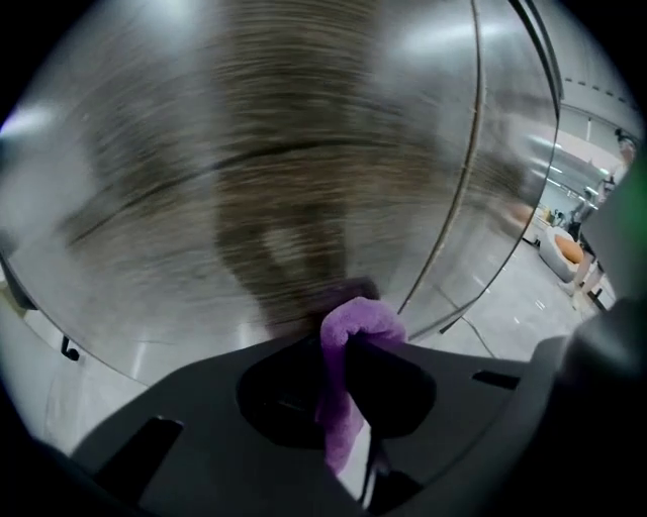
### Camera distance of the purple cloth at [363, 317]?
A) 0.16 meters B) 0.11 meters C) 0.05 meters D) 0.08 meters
D

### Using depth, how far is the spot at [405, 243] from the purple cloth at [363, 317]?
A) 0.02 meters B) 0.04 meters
B

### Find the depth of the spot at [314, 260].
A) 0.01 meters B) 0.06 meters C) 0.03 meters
B

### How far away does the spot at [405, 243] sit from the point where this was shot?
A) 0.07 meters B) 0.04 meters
A

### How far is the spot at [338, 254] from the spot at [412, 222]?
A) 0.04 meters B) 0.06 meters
A

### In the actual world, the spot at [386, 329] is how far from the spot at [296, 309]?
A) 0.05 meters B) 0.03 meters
A

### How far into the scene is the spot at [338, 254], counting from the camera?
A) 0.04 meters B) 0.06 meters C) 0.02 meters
B

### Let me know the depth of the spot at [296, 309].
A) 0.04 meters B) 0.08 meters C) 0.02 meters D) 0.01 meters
B

